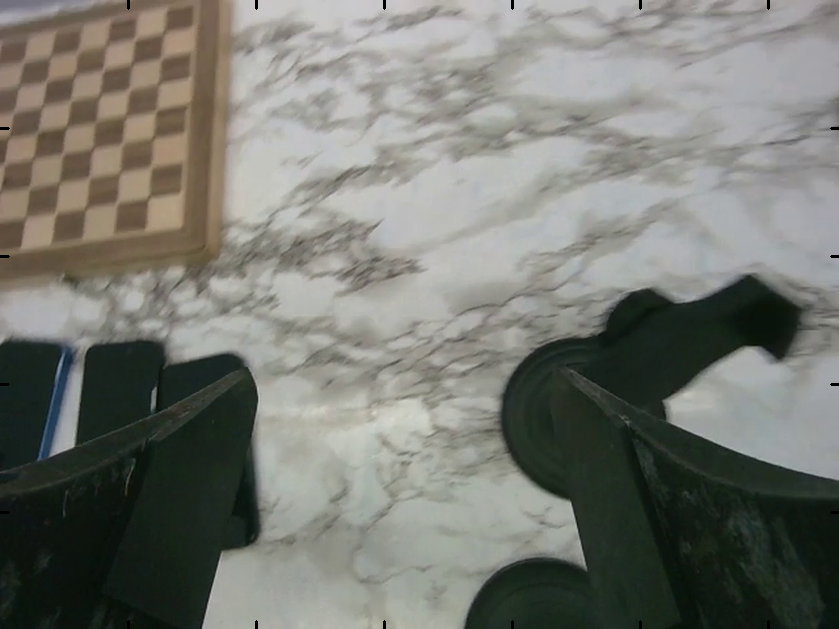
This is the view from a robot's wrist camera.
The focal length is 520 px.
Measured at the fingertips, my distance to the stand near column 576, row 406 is two inches.
